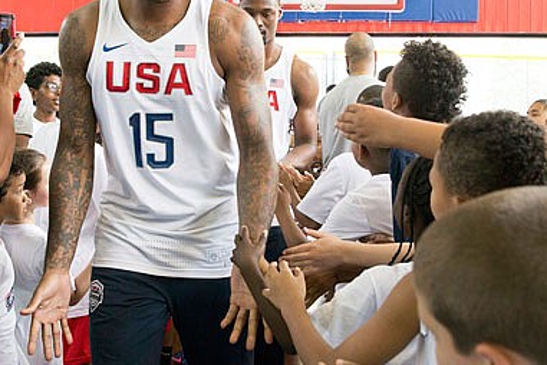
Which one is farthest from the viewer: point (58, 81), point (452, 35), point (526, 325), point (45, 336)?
point (452, 35)

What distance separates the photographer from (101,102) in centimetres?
238

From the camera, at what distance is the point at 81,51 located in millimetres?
2418

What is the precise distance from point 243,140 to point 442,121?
656mm

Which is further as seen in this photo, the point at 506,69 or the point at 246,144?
the point at 506,69

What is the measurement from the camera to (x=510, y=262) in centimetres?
104

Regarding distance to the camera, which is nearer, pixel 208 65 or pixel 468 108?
pixel 208 65

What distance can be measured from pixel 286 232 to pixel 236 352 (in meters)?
0.65

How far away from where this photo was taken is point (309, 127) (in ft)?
13.1

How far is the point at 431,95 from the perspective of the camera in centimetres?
243

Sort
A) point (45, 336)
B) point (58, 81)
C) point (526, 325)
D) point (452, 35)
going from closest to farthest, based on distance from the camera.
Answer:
point (526, 325) < point (45, 336) < point (58, 81) < point (452, 35)

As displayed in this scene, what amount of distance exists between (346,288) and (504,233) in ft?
3.20

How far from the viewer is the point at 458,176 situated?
1.63 metres

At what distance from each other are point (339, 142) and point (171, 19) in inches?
80.8

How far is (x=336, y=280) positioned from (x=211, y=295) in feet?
1.30

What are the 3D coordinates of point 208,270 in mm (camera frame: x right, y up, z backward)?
(-199, -272, -2370)

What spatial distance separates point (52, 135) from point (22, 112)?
0.32 m

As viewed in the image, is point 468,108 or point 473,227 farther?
point 468,108

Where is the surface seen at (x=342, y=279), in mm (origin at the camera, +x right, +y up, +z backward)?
(202, -284, -2247)

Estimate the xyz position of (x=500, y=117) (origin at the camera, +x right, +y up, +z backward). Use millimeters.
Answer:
(507, 146, -1695)

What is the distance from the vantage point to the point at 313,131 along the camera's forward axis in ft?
13.1

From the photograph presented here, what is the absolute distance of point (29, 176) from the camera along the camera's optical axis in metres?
3.41

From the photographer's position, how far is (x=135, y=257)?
2.34 m
